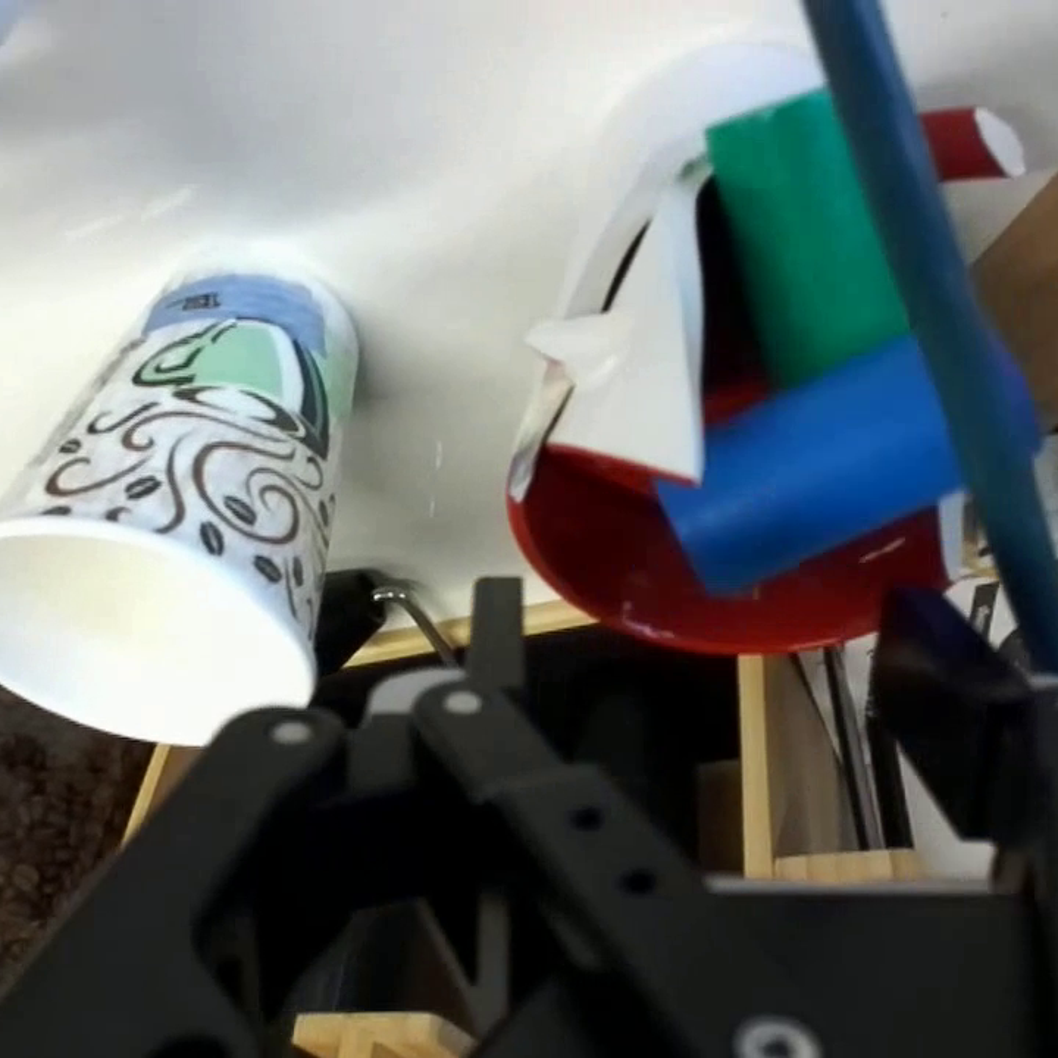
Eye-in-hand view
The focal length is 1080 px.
<question>How wide does the patterned paper cup at (124, 597) measure?</question>
<answer>Approximately 0.071 m.</answer>
